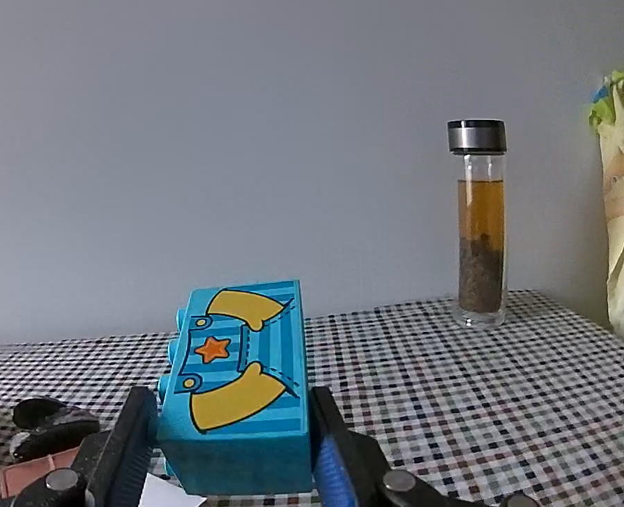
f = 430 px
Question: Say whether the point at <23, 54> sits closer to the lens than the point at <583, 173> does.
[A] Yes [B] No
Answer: [A] Yes

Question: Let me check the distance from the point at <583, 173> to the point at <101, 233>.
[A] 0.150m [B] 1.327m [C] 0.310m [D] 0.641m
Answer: [D] 0.641m

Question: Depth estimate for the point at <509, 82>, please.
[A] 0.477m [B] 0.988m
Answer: [A] 0.477m

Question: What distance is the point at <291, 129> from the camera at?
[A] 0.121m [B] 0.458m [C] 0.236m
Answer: [B] 0.458m

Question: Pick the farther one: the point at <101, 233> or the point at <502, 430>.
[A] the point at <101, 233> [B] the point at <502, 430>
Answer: [A] the point at <101, 233>

